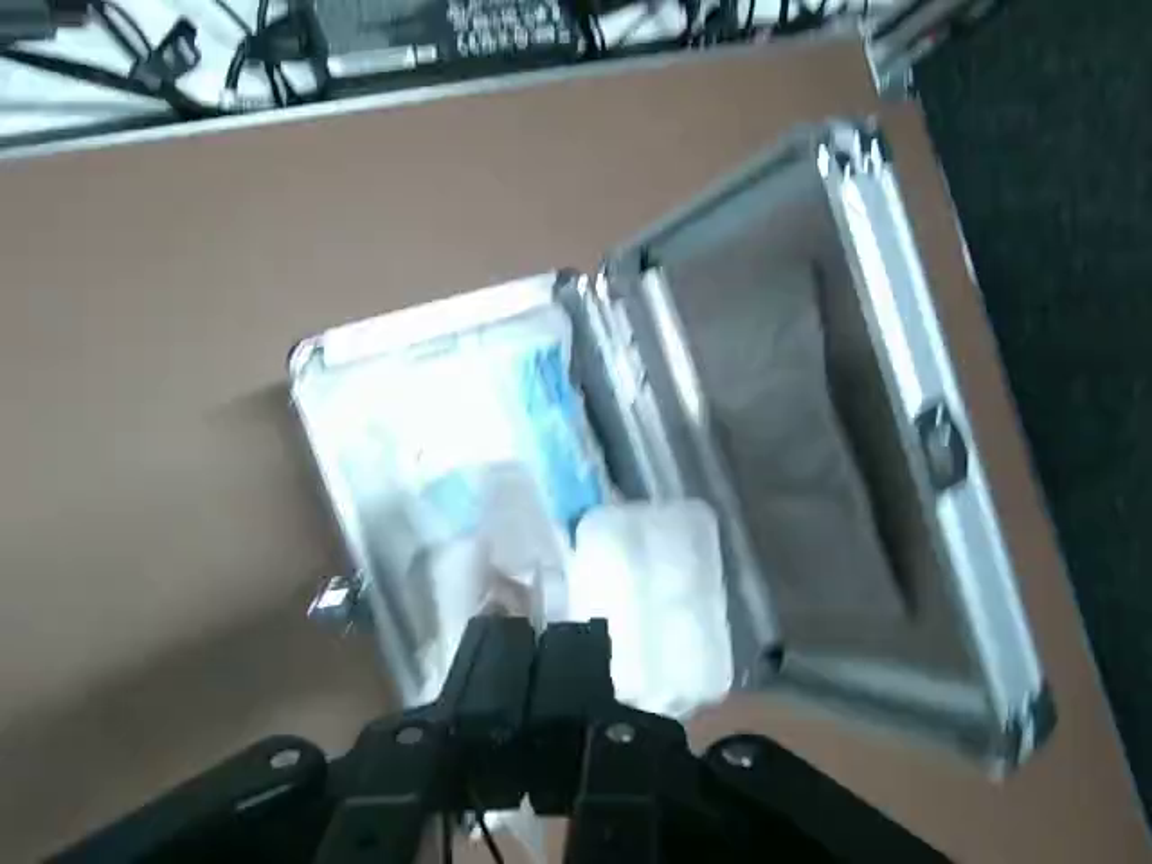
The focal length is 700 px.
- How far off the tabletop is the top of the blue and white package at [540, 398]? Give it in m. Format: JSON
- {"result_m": 0.101}
